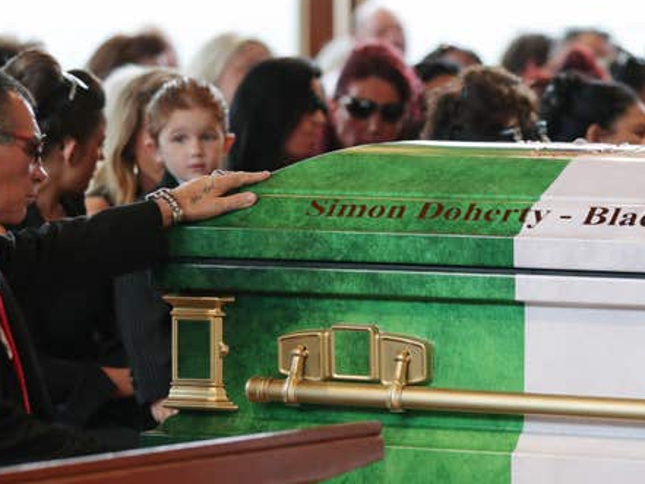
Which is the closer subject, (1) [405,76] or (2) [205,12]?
(1) [405,76]

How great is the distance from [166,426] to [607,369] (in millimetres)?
988

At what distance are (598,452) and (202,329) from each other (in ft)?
2.87

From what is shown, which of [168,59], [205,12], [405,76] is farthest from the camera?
[205,12]

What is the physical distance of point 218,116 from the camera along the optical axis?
390 inches

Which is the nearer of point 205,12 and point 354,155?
point 354,155

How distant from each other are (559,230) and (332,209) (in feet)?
1.63

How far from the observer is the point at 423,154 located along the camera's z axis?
6405mm

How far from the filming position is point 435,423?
614 cm

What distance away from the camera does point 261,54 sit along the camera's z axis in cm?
1427

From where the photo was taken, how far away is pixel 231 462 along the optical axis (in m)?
4.16

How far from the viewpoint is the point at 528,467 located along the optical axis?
5.94 metres

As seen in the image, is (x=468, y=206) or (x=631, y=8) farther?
(x=631, y=8)

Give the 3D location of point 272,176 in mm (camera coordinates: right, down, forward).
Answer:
(-91, -120, 6431)

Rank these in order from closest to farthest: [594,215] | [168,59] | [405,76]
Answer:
1. [594,215]
2. [405,76]
3. [168,59]

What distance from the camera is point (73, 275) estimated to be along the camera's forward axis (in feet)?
23.9

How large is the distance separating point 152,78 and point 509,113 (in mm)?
1128

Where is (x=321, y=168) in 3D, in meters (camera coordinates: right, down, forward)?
(0.00, -0.13, 6.36)

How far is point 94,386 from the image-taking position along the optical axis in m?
8.64

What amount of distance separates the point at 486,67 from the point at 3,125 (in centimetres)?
363

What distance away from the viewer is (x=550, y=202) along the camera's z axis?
5.97m

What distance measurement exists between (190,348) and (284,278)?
286 mm

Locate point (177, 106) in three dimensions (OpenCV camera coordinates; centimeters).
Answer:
(-40, -38, 983)
